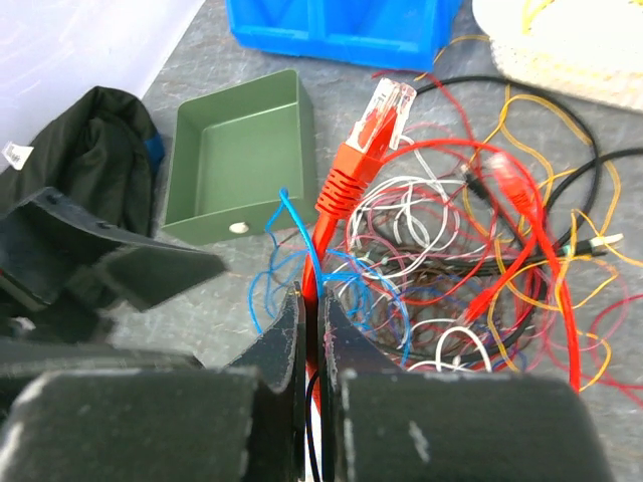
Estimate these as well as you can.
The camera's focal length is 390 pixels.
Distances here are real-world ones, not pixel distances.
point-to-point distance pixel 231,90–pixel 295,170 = 142 mm.
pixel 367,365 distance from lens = 78 mm.
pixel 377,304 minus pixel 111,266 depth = 162 mm.
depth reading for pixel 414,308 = 396 mm.
